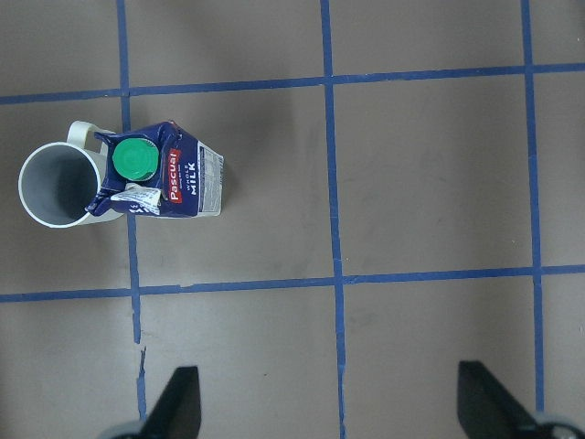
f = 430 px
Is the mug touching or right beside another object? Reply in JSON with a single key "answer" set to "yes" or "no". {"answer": "yes"}
By what amount is pixel 468,198 deeper than the milk @ 160,175? In centimeters, please. Return JSON. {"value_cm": 18.7}
Camera distance of the cup @ 58,186? In centimeters, please. Return JSON. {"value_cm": 46.7}
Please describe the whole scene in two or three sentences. A plain grey surface is divided into large squares by blue lines. Toward the upper left, a white mug with a handle sits against a dark blue and white carton that has a green cap. Dark, blurry shapes that look like gripper fingers poke in along the bottom edge, and the rest of the surface is mostly empty.
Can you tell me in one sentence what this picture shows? A white mug and a blue-and-white carton with a green cap sit next to each other on a grey surface marked with a grid of blue lines.
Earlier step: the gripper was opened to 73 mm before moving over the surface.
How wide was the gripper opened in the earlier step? 73 mm
